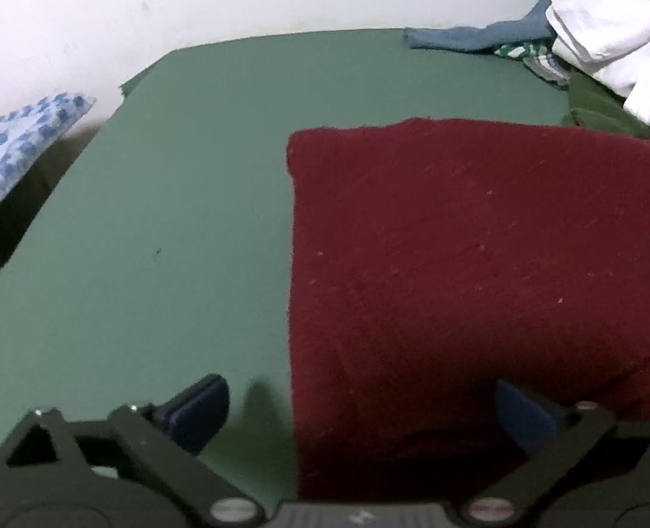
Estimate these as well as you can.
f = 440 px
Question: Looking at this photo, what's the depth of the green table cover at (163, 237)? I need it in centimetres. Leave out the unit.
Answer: 26.0

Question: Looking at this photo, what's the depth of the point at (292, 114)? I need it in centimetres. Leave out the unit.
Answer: 36.3

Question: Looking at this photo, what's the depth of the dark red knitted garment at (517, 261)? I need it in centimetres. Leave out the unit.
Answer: 16.2

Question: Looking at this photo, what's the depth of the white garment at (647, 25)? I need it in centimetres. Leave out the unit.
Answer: 30.1

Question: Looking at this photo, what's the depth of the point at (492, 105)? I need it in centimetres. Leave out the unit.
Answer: 36.1

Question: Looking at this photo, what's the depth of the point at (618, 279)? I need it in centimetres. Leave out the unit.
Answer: 15.3

